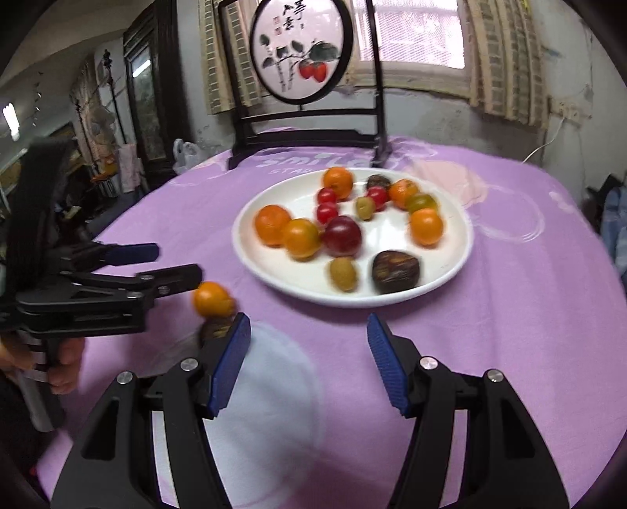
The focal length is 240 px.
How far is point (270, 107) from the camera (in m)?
1.062
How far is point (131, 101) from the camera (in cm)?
113.0
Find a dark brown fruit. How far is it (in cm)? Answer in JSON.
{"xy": [395, 269], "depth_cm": 17.3}
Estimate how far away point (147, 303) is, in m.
0.100
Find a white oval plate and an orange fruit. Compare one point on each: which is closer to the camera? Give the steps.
White oval plate: pixel (303, 280), depth ≈ 21.3 cm
Orange fruit: pixel (270, 219), depth ≈ 23.8 cm
Comparison: 21.3 < 23.8
Closer: white oval plate
